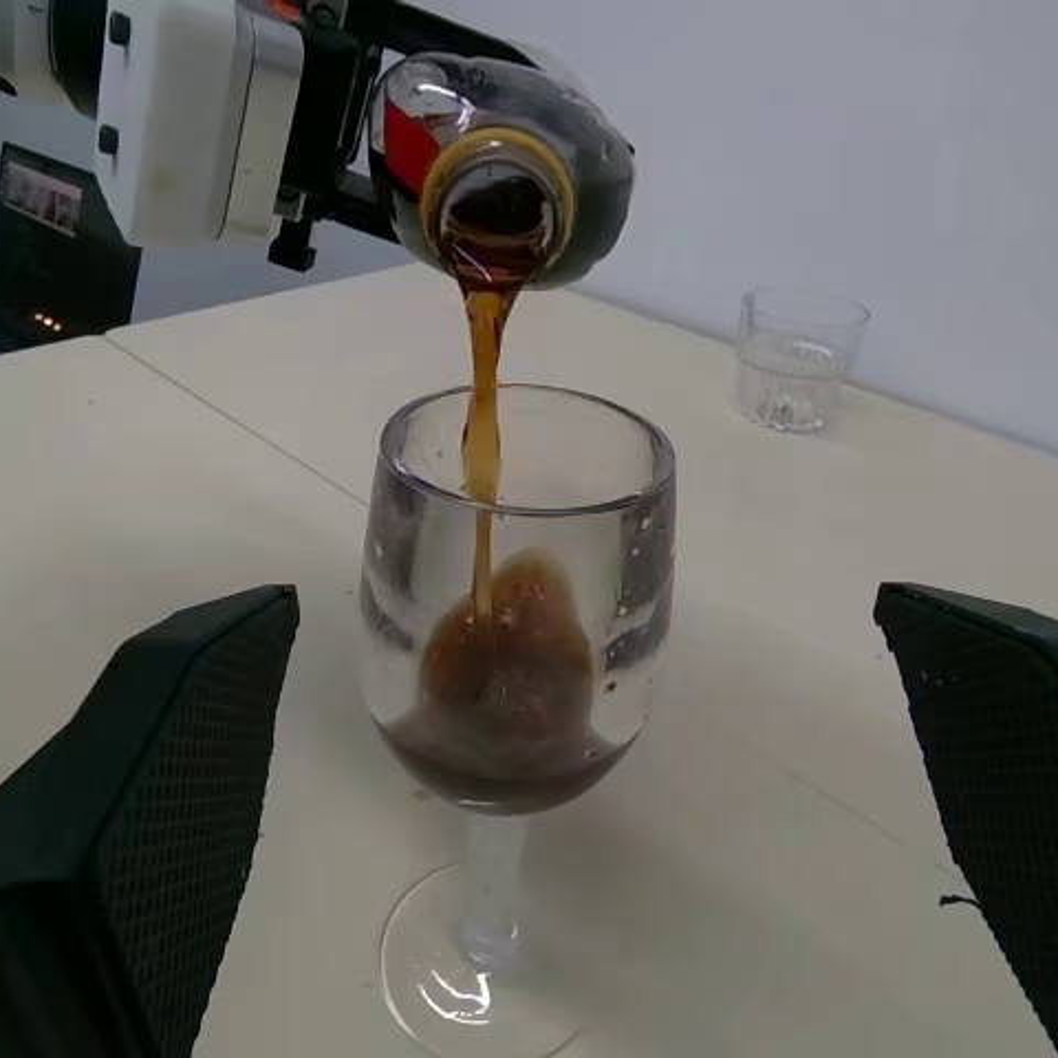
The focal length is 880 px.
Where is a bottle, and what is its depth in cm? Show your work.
Pixel: (490, 142)
Endpoints: (495, 282), (505, 62)
Size in pixels = √((505 - 495)² + (282 - 62)²) = 220 px
Physical size ≈ 3.8 cm
Distance from the camera = focal length × physical size / size in pixels = 880 × 3.8 / 220 = 15.2 cm
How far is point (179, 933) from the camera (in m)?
0.068
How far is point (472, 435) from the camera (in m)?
0.183
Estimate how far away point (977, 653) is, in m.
0.083
